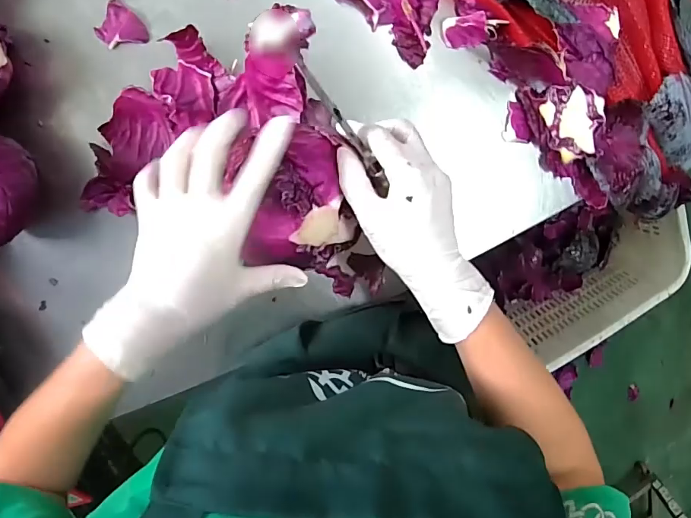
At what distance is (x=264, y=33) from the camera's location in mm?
391

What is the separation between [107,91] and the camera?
39.0 centimetres

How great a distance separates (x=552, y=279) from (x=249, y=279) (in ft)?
2.501

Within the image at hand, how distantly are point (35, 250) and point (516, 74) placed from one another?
1.750 ft

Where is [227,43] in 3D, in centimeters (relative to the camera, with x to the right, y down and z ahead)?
(-10.0, -20.6, 40.1)

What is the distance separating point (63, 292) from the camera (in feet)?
1.404

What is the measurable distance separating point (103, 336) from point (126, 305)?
0.98 inches

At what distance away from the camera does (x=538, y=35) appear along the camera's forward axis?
1.337ft

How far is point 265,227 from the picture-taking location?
33.1 cm

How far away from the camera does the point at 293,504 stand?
0.638 feet

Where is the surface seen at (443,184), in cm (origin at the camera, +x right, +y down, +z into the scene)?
(7.2, -5.2, 32.7)

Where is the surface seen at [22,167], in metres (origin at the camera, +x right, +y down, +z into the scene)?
(-0.288, -0.090, 0.348)

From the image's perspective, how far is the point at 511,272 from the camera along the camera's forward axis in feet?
3.031

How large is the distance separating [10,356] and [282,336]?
32.8 centimetres

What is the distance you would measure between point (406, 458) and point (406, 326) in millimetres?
216

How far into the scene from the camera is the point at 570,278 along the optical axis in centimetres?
88.3

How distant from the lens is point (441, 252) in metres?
0.332
